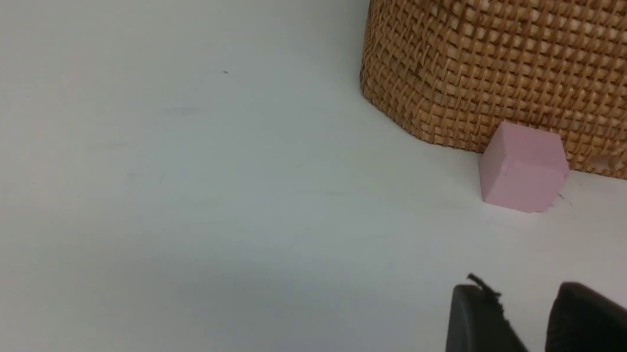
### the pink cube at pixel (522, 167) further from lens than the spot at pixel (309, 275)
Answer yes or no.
Yes.

